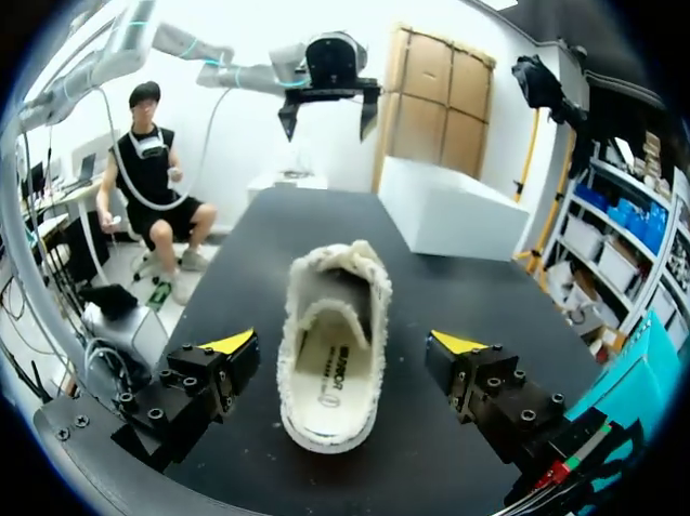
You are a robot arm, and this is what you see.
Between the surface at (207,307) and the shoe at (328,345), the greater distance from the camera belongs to the surface at (207,307).
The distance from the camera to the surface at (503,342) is 25.2cm.
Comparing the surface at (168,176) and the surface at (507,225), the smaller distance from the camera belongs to the surface at (507,225).
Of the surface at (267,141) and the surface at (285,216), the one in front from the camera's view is the surface at (285,216).
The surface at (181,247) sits 153.8cm from the camera.
